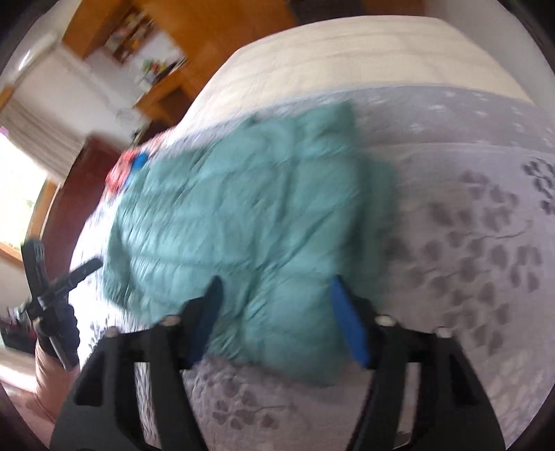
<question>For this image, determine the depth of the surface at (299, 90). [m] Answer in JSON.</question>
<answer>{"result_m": 0.355}</answer>
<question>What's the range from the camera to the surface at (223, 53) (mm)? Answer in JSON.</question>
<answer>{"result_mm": 1442}</answer>
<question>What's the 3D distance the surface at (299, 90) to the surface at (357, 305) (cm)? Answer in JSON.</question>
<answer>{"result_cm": 40.8}</answer>
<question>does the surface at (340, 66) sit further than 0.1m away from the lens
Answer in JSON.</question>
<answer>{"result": true}</answer>
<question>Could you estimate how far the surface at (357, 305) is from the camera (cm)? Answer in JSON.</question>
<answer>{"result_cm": 8.9}</answer>
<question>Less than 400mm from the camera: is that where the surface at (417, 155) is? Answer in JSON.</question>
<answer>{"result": true}</answer>
